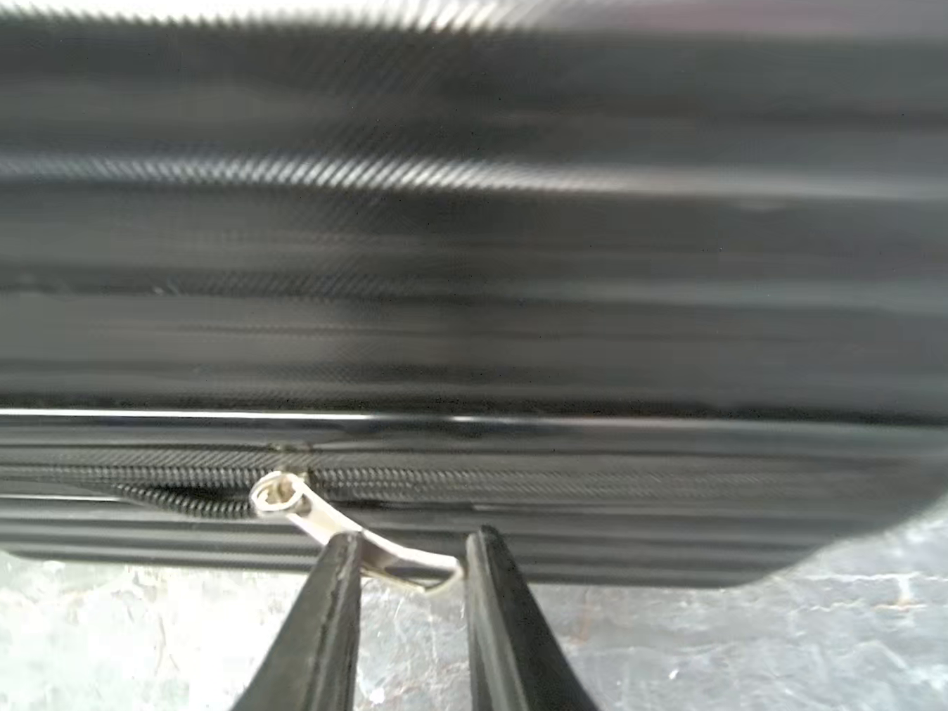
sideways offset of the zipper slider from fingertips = 3.0 cm left
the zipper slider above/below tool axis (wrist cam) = 0.5 cm up
